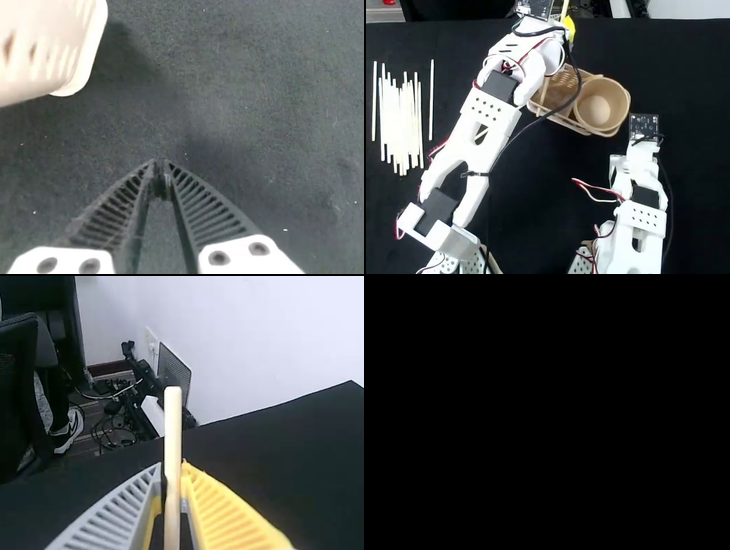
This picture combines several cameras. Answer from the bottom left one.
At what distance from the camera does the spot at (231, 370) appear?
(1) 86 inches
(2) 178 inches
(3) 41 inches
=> 3
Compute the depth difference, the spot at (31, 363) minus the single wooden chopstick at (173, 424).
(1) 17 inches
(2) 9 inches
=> 1
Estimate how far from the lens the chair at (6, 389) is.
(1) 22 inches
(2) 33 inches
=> 1
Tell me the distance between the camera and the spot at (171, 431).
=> 5 inches
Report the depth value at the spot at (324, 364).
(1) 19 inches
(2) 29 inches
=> 2
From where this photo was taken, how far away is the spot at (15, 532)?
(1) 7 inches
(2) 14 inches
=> 2
